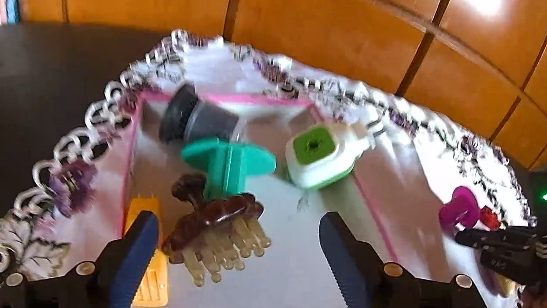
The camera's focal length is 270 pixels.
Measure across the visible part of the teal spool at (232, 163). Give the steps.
True size: about 4.6 cm
Edges: (216, 137), (246, 186)
Size in the image = sqrt((246 - 216)^2 + (186 - 137)^2) = 57 px
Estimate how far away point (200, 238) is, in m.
0.14
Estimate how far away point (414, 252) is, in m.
0.21
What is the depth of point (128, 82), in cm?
31.2
